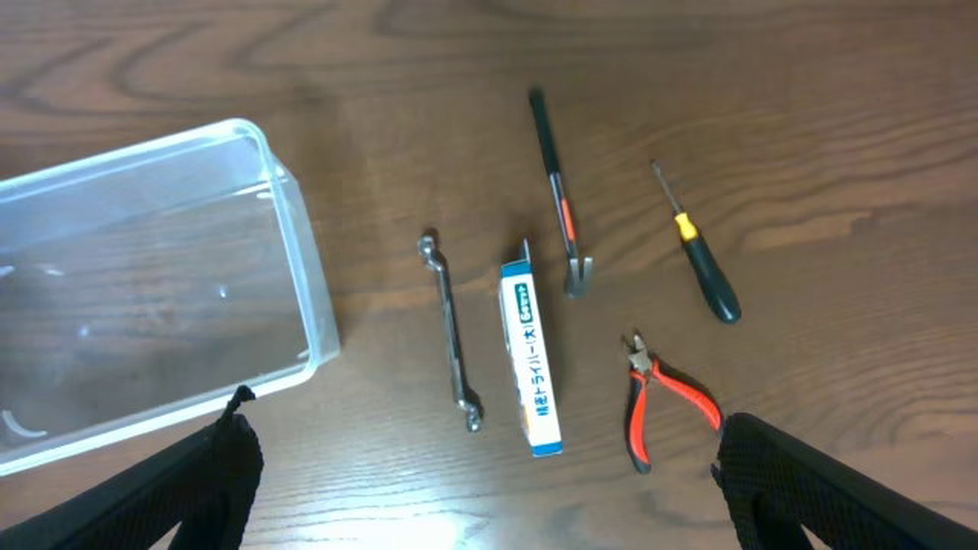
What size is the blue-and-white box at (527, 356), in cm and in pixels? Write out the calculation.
True size: about 13.3 cm
Opposite edges: (511, 263), (545, 455)
Size in the image = sqrt((545 - 511)^2 + (455 - 263)^2) = 195 px
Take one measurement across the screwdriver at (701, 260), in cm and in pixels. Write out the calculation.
True size: about 15.2 cm
Opposite edges: (652, 161), (733, 322)
Size in the image = sqrt((733 - 652)^2 + (322 - 161)^2) = 180 px
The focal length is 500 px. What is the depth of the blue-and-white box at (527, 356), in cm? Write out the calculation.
Distance from the camera = focal length * true size / size in the image = 500 * 13.3 / 195 = 34.1 cm
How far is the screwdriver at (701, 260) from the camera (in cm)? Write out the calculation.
Distance from the camera = focal length * true size / size in the image = 500 * 15.2 / 180 = 42.2 cm
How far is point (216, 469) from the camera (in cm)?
8.2
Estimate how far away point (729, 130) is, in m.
0.44
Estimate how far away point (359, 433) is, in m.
0.41
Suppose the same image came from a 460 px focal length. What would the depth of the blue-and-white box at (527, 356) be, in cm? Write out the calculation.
Distance from the camera = focal length * true size / size in the image = 460 * 13.3 / 195 = 31.4 cm
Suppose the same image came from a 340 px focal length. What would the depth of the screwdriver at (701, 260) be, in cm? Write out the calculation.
Distance from the camera = focal length * true size / size in the image = 340 * 15.2 / 180 = 28.7 cm
